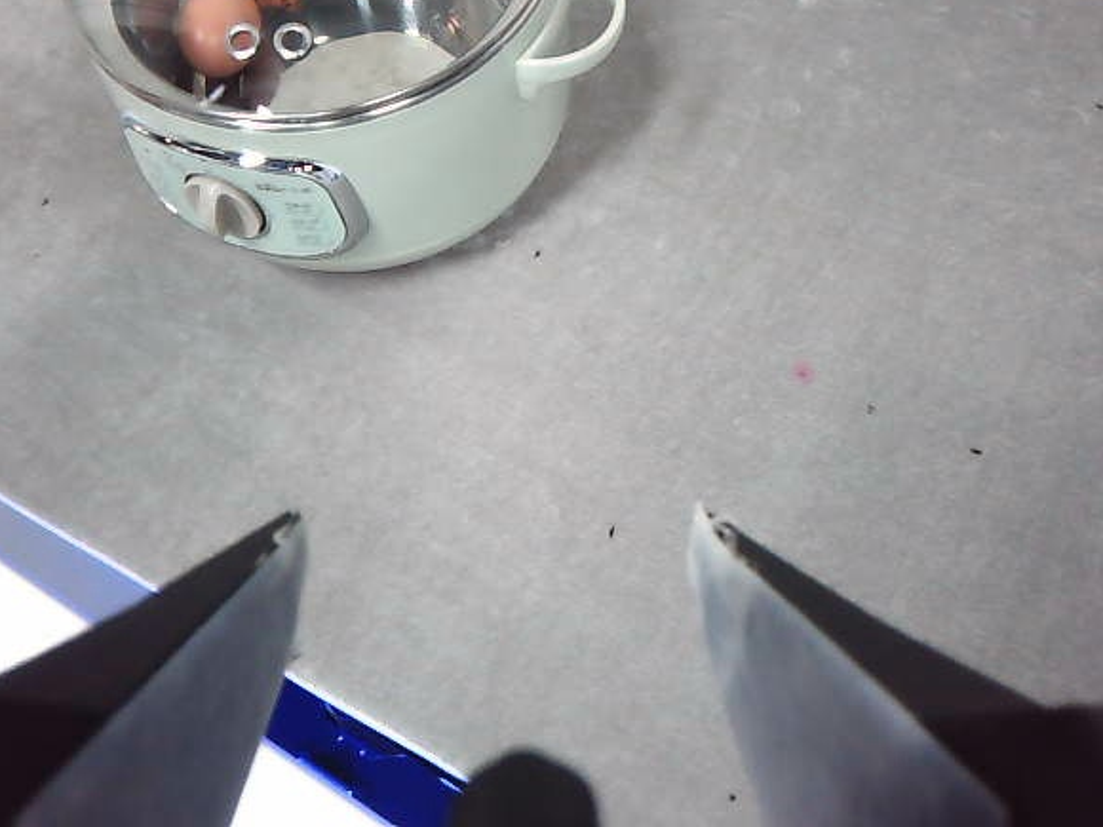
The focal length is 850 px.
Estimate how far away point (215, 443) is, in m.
0.446
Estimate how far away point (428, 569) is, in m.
0.414
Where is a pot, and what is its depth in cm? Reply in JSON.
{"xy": [347, 122], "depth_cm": 36.8}
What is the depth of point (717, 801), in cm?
36.8
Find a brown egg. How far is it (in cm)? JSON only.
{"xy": [215, 16], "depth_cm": 45.5}
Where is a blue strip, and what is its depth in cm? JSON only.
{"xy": [339, 744], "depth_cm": 38.6}
